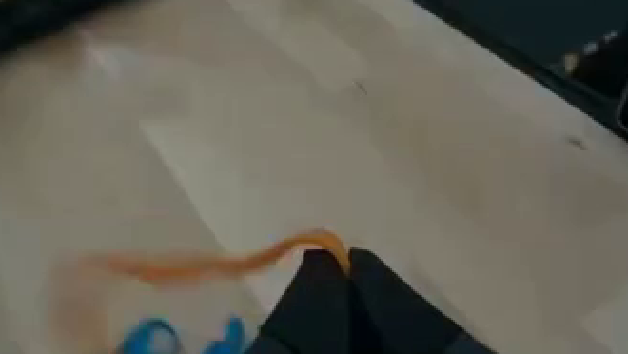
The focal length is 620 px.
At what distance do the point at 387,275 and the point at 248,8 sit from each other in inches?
19.27

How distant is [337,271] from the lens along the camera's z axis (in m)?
0.097

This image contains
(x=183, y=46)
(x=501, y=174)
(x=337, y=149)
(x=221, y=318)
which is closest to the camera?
(x=221, y=318)

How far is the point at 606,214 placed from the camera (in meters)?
0.359

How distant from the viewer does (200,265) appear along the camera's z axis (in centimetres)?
37.6

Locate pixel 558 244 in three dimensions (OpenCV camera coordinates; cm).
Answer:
(13.7, 3.8, 35.1)

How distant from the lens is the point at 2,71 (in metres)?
0.544

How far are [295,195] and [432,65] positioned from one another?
5.97 inches

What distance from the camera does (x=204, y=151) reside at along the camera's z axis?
1.445ft

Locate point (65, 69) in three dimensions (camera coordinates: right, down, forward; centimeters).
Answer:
(-21.8, -9.4, 53.2)

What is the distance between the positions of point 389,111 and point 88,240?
0.734 feet

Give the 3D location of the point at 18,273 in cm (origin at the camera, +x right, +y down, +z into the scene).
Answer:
(-19.2, 6.2, 39.2)

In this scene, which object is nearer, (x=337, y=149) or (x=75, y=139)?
(x=337, y=149)

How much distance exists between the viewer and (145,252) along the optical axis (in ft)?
1.274

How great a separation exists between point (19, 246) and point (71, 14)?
0.853 feet

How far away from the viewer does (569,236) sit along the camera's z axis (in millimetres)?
353

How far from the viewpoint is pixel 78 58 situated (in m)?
0.540

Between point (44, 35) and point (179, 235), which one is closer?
point (179, 235)

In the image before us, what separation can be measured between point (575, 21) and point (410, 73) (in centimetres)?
124.9

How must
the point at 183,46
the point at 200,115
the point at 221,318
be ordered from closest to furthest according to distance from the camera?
the point at 221,318, the point at 200,115, the point at 183,46

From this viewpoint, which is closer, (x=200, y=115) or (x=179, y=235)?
(x=179, y=235)

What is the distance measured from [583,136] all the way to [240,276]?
0.772 feet

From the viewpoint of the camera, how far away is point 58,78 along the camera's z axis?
0.523 meters
